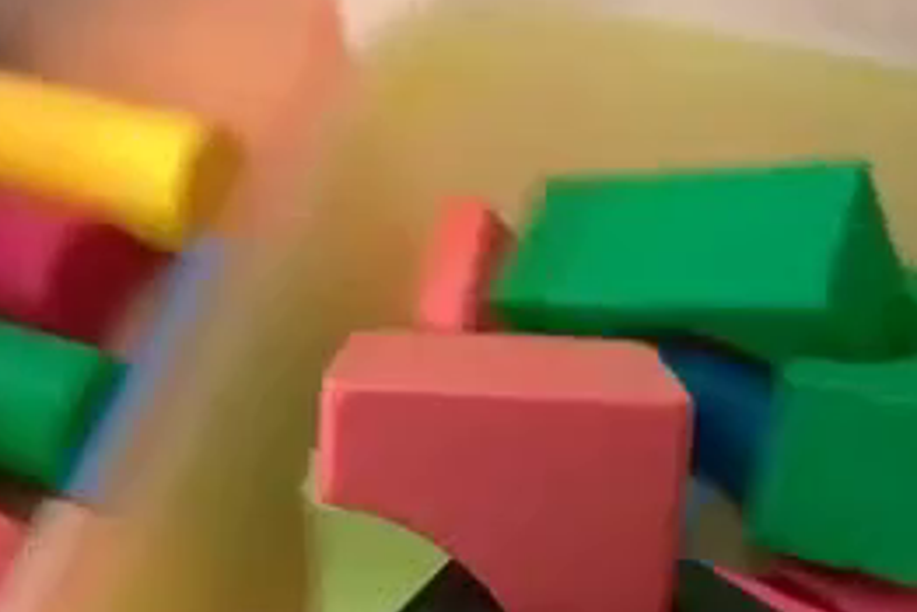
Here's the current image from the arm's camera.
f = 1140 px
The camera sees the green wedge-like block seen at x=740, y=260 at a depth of 6.9 inches.
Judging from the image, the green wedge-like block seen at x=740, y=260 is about 2.6 inches long.
